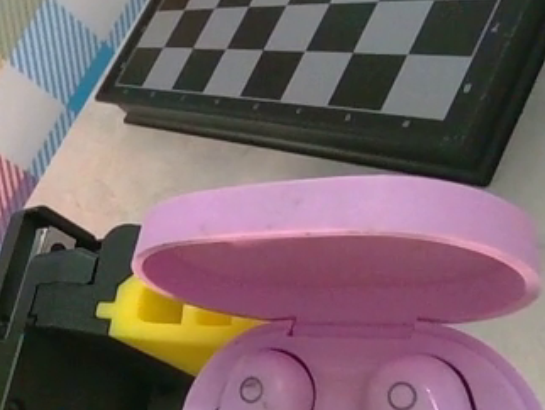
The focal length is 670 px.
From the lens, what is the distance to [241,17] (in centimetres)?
53.0

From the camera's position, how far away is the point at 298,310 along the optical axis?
0.12 meters

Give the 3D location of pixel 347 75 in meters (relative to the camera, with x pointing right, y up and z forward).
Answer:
(0.046, 0.082, 0.437)

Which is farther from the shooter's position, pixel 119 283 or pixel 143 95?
pixel 143 95

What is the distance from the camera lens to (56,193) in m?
0.64

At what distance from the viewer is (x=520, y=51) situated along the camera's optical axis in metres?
0.39

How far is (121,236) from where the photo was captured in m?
0.14

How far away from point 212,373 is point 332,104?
33.0 centimetres

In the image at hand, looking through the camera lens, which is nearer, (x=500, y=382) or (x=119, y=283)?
(x=500, y=382)

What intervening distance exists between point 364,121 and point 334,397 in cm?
31.6

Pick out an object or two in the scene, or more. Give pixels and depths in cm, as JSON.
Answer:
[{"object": "pink case", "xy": [342, 254], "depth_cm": 9.9}]

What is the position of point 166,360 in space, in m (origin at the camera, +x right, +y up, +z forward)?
(-0.023, -0.033, 0.141)

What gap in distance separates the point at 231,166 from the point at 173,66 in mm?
104

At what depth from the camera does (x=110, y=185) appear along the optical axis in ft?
1.95

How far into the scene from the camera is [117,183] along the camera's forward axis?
589 mm

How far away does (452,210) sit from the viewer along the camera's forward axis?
8.4 cm
